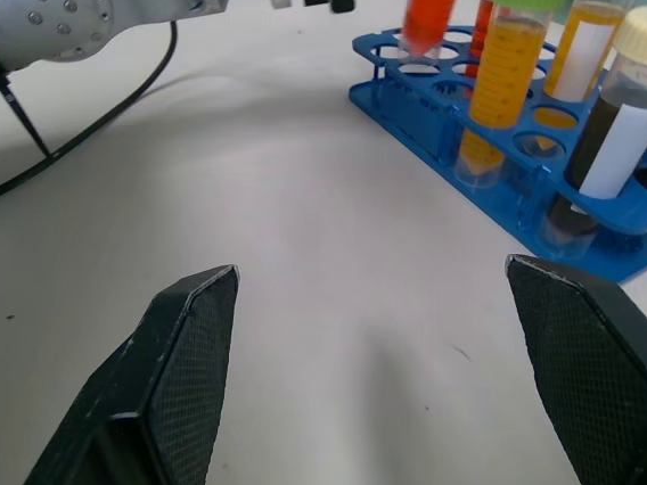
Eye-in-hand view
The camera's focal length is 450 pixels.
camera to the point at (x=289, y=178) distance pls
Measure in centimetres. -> About 28.4 cm.
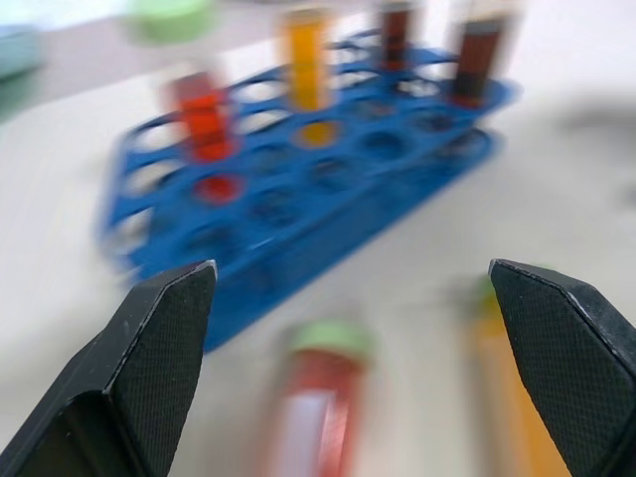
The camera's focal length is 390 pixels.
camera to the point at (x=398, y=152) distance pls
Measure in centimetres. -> About 21.7 cm.
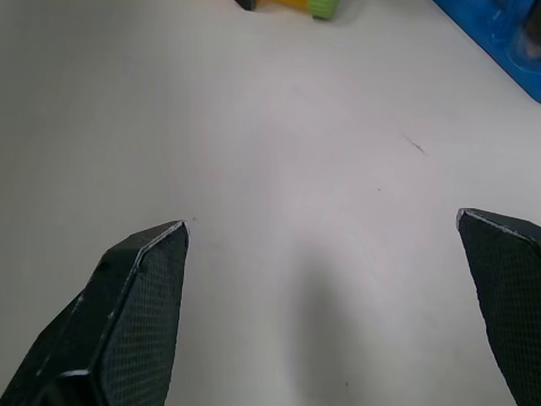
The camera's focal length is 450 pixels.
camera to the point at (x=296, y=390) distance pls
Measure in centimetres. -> About 13.8 cm.
